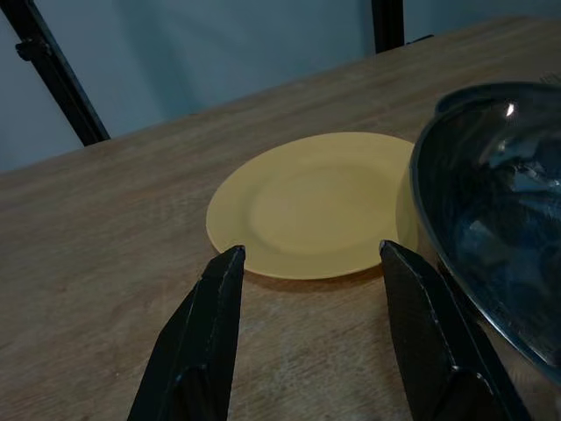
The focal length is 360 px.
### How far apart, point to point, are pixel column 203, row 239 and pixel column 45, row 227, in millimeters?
roughly 193 mm

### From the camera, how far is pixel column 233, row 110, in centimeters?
Close to 56.0 cm.

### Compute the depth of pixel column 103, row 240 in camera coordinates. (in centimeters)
32.9 cm from the camera.

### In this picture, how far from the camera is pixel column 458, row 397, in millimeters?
65 mm from the camera.

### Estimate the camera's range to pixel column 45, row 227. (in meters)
Depth: 0.370 m.

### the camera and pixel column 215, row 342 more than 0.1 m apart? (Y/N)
N.

